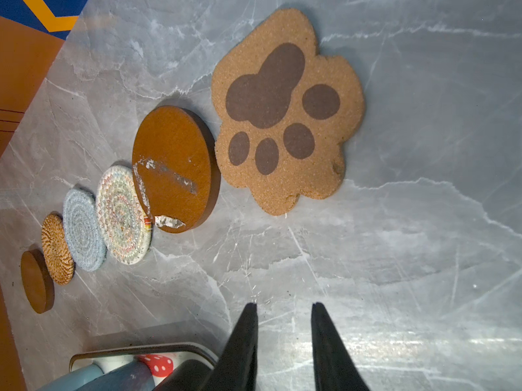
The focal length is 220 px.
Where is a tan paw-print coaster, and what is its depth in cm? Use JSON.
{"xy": [287, 111], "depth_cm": 14.7}
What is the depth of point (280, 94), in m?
0.148
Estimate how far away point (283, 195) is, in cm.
15.5
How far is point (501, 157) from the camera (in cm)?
10.7
